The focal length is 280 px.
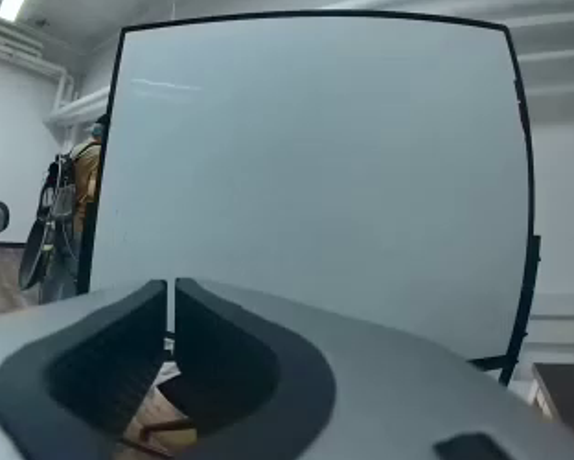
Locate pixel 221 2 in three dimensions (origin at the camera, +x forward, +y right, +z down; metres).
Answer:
(1.875, -0.424, -1.954)

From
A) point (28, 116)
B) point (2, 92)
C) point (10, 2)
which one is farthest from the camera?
point (28, 116)

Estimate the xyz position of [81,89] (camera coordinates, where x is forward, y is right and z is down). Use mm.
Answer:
(2716, -2708, -1853)

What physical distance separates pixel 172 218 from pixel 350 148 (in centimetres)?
49.4

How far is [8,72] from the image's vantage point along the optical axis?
1939 millimetres

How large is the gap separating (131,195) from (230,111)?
37.1 cm

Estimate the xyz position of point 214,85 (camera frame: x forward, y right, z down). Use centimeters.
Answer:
(67.3, -17.9, -39.0)

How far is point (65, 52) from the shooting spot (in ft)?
7.983

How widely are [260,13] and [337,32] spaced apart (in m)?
0.230

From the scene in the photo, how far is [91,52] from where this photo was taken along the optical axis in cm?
266.0

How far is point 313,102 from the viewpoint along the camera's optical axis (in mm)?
690

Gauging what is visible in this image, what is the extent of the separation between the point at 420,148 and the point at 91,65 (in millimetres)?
4045

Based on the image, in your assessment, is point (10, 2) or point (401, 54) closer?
point (401, 54)

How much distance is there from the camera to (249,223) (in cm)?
71.4

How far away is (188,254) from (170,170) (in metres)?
0.235

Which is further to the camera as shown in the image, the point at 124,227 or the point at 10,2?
the point at 10,2

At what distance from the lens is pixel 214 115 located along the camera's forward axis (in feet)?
2.238

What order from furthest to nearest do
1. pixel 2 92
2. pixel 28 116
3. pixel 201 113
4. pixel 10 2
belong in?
1. pixel 28 116
2. pixel 2 92
3. pixel 10 2
4. pixel 201 113

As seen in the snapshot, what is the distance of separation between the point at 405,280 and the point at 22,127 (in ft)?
13.958

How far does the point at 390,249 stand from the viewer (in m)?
0.733

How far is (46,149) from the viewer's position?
2762 mm

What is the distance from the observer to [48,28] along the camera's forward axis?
6.565 feet

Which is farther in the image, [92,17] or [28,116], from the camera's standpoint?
[28,116]
